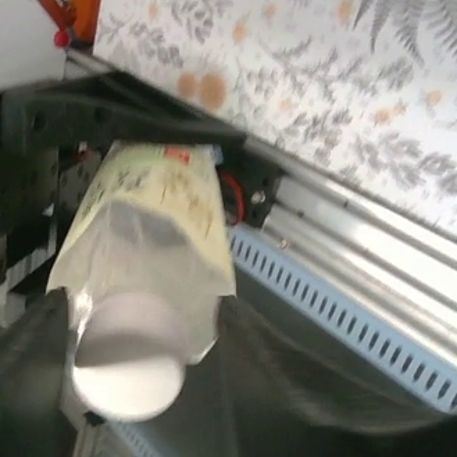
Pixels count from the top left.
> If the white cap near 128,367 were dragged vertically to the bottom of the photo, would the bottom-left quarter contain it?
yes
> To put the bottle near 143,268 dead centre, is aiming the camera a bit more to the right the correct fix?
no
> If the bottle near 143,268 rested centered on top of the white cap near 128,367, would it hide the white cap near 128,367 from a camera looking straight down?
yes
